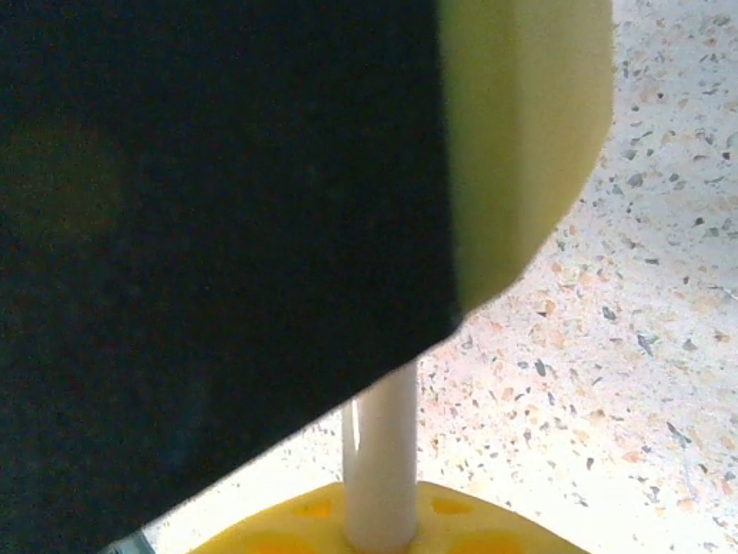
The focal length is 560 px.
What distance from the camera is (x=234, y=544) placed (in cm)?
6.8

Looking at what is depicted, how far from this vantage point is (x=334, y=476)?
237mm

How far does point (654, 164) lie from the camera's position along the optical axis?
139 mm

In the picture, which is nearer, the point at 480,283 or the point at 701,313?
the point at 480,283

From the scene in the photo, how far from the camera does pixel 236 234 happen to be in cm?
2.9

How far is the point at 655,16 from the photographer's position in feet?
0.46

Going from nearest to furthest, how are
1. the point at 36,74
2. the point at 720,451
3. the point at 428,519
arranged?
the point at 36,74, the point at 428,519, the point at 720,451

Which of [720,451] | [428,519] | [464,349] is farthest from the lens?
[464,349]

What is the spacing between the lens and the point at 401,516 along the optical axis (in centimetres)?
7.2

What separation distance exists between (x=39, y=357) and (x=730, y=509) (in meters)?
0.15

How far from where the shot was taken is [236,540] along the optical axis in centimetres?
6.9

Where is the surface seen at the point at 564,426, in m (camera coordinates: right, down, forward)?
(0.056, 0.043, 0.158)

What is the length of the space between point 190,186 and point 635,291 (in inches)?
5.48

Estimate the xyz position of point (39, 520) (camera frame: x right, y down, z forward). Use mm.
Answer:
(-17, 12, 28)

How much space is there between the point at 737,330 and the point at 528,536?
89 millimetres

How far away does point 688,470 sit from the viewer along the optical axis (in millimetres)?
133

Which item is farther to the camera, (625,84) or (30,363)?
(625,84)

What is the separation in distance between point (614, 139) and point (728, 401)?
0.07m

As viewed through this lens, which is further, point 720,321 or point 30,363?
point 720,321

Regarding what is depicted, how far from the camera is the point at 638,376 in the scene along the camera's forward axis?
0.14 m

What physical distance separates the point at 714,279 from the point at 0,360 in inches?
5.62

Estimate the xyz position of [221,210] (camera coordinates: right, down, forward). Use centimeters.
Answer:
(-0.7, -0.3, 2.9)

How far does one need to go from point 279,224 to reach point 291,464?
0.824ft
